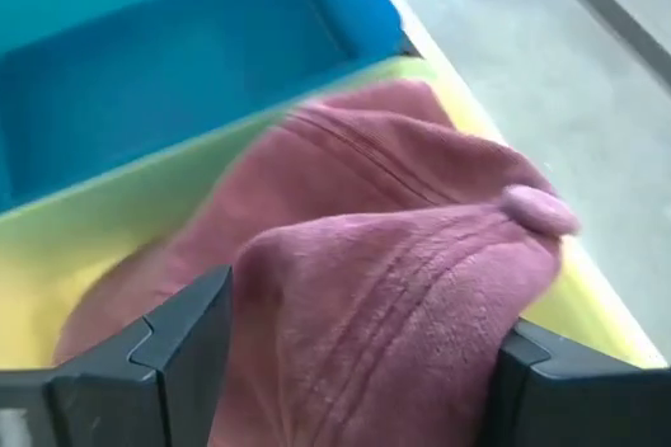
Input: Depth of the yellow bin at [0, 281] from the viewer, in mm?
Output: Maybe 210mm.
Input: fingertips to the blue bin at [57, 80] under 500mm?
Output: Yes.
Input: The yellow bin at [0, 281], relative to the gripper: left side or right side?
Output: I'm going with left.
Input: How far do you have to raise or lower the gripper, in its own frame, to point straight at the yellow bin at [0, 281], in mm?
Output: Move the gripper 48mm down.
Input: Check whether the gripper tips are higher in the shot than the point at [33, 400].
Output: Yes.
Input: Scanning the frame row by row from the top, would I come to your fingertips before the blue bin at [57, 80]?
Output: No.
